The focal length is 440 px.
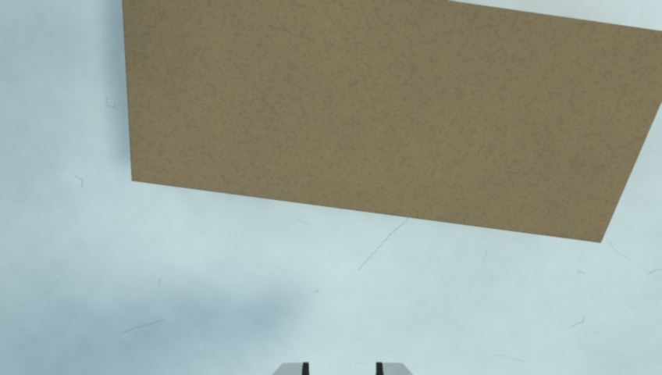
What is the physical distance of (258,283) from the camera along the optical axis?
20.8 cm

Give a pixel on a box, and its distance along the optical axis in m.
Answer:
(393, 108), 0.137 m

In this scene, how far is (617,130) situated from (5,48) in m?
0.221

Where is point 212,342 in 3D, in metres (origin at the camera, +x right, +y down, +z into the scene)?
(-0.060, 0.079, 0.223)

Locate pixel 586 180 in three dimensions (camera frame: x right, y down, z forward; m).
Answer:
(0.084, -0.002, 0.144)

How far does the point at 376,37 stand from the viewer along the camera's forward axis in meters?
0.129

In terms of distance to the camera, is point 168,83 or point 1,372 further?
point 1,372

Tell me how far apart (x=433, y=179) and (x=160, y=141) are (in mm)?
91

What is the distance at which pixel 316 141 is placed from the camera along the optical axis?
0.142 metres

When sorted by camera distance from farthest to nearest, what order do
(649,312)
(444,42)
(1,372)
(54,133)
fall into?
1. (1,372)
2. (649,312)
3. (54,133)
4. (444,42)

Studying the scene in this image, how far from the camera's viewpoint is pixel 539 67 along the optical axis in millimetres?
130

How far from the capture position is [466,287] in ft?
0.671

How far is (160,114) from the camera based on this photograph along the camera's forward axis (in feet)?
0.459

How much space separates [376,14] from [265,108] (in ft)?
0.143

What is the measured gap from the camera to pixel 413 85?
0.439 feet

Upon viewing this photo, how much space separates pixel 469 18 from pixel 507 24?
11 millimetres

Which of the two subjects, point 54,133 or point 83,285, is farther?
point 83,285

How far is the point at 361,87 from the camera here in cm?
13.5
